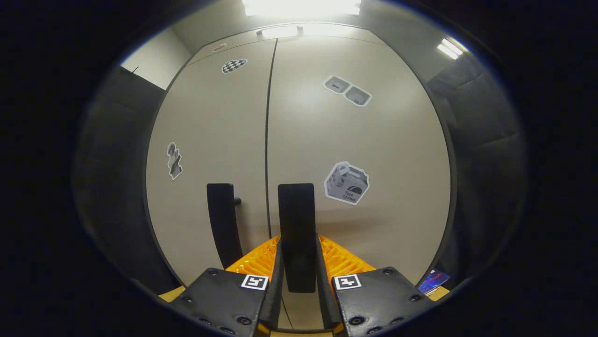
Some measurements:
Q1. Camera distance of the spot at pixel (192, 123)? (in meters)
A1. 0.173

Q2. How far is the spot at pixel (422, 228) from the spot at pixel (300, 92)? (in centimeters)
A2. 25.7

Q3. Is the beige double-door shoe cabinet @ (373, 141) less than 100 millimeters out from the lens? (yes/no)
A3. no

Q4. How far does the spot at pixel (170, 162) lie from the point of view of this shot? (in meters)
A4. 0.170

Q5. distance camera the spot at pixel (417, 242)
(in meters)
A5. 0.136

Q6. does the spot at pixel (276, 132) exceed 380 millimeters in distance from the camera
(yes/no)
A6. no

